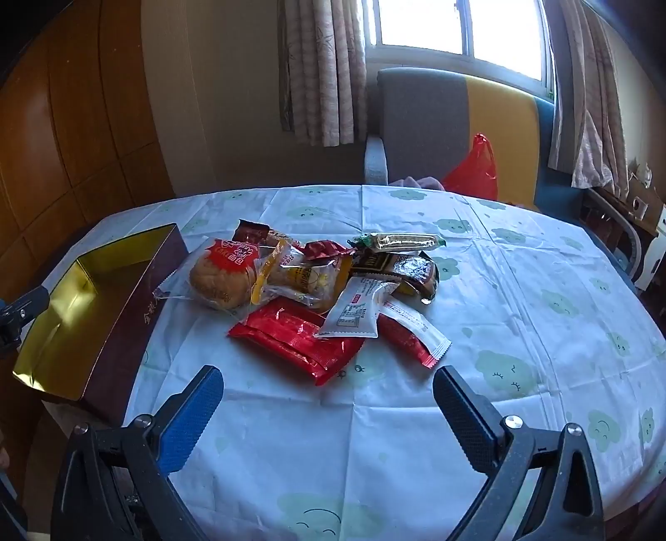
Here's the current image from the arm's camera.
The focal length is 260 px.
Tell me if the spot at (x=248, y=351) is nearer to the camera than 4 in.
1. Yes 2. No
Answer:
2
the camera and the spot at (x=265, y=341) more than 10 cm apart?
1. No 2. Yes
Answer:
2
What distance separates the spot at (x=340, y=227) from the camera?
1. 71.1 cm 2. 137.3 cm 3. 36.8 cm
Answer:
3
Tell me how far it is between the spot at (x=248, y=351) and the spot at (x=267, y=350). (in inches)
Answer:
0.7 in.
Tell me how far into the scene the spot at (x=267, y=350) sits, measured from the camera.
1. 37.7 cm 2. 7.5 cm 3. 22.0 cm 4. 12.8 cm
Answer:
3
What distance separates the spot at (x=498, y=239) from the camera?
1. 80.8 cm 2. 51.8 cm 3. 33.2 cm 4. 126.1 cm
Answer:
3
